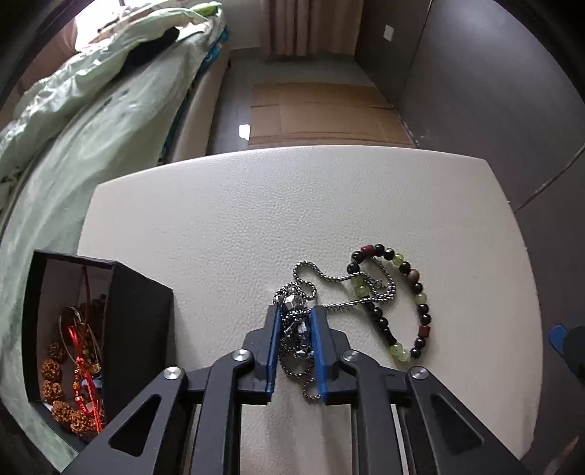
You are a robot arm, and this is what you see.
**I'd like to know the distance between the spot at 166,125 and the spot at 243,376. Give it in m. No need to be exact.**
0.45

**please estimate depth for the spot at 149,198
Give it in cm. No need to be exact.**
15

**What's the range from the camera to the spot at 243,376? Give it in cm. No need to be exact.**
7

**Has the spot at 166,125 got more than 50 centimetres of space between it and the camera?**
No

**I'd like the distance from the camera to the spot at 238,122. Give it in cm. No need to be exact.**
80

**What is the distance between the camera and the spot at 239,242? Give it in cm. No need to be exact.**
14

